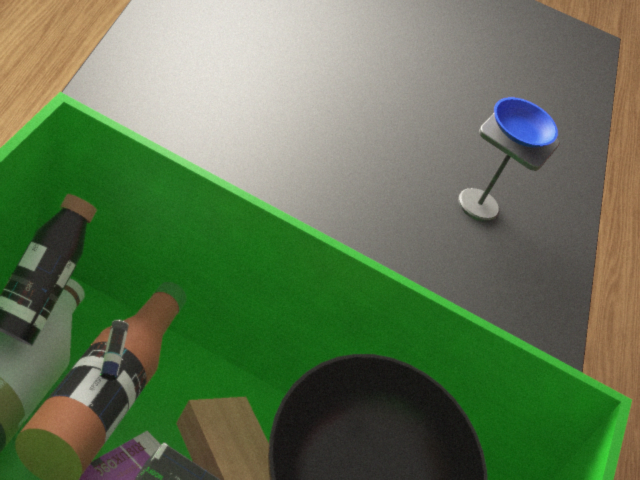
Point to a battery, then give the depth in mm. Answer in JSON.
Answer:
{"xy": [114, 350], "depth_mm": 963}

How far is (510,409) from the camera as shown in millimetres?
1102

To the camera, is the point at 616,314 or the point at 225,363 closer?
the point at 225,363

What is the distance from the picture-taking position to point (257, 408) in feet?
3.880

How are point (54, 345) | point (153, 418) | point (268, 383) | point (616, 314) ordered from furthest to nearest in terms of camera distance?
point (616, 314) > point (268, 383) > point (153, 418) > point (54, 345)

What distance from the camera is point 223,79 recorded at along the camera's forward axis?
1529 mm

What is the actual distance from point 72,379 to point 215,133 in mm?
557

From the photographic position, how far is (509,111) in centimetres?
144.3

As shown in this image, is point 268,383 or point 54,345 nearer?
point 54,345

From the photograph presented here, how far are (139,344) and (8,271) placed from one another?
24.7 cm

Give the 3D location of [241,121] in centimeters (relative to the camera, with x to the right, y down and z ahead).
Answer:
(-10.1, -15.2, 148.3)

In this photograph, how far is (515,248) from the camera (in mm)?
1488

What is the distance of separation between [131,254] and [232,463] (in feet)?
0.882

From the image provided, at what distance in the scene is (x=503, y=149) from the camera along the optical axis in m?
1.405

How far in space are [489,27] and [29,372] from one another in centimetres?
106.0

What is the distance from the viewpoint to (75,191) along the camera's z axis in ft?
3.746

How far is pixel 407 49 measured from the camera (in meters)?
1.715

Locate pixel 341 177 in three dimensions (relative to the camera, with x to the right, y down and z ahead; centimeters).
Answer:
(2.7, -8.0, 147.2)
